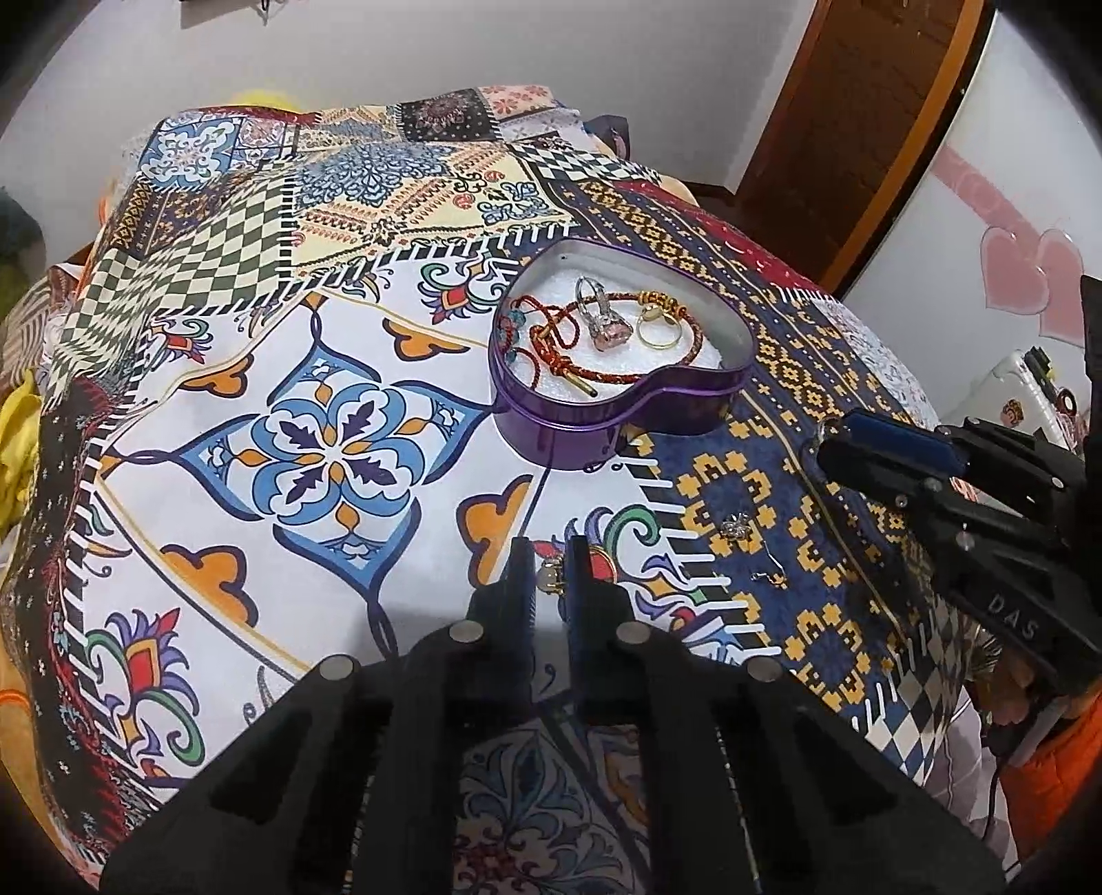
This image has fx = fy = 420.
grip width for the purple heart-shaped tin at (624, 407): 0.09m
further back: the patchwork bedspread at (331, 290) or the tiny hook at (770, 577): The patchwork bedspread
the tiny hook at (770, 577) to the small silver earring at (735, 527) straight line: 0.02m
